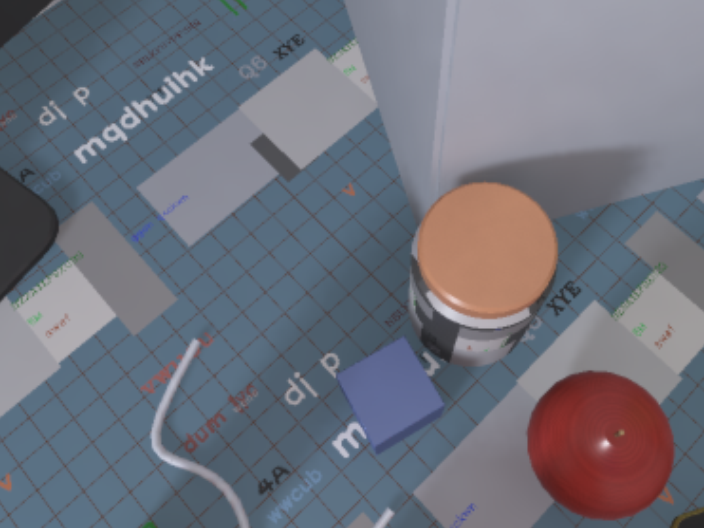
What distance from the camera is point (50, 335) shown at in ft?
1.623

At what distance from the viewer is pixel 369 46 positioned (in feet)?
1.640

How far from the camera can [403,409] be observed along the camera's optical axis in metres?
0.421

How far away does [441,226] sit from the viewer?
1.241 ft

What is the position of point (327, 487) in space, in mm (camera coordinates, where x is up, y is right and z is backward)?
(-130, -13, -454)

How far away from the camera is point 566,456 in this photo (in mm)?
389

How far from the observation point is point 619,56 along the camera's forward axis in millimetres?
321

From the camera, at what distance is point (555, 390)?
413 millimetres

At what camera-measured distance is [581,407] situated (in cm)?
39.3

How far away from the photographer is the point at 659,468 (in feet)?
1.263
